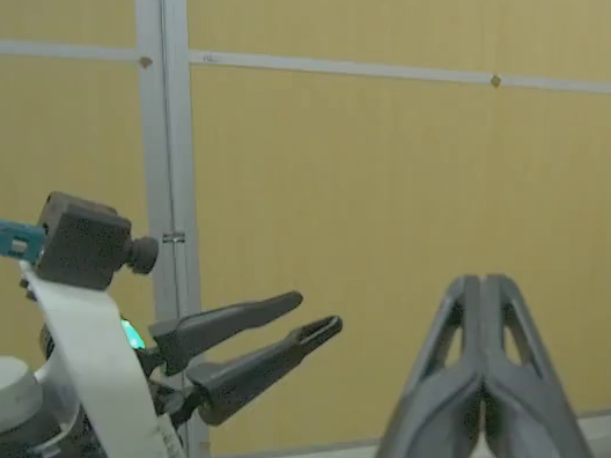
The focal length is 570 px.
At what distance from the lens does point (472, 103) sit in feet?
3.215

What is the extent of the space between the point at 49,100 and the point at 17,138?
0.072 metres

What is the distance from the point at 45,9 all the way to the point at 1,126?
18.0 cm

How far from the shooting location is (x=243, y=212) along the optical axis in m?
0.995

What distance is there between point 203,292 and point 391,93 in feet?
1.496

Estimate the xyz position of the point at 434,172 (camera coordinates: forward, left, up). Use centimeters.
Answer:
(100.0, -22.5, 10.1)

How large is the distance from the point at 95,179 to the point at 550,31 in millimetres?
792

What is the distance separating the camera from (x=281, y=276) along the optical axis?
3.350ft

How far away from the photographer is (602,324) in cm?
109.8

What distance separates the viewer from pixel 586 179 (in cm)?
102.6

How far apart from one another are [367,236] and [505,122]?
1.070ft

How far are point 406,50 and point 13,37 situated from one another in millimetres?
567

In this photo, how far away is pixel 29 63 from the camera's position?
954mm

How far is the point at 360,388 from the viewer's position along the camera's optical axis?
3.525 ft

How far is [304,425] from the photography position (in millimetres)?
1081

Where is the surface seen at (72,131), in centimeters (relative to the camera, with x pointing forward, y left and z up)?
(97.5, 33.3, 14.2)

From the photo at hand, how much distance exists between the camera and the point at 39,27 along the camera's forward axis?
37.29 inches

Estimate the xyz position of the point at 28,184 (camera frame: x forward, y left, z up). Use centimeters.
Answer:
(98.7, 39.8, 6.3)
